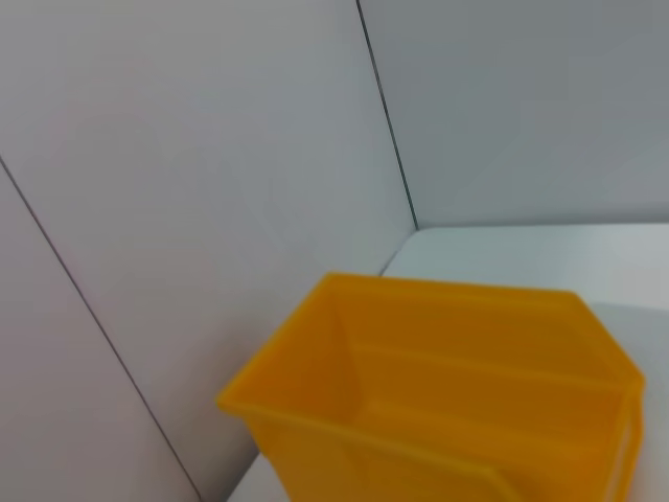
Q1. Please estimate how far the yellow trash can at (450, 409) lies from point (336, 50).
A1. Best guess: 35.0 cm.

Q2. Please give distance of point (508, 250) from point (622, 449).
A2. roughly 31.8 cm

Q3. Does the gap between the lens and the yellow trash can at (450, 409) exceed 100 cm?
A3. No.

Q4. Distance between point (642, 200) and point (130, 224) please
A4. They're about 48.5 cm apart.

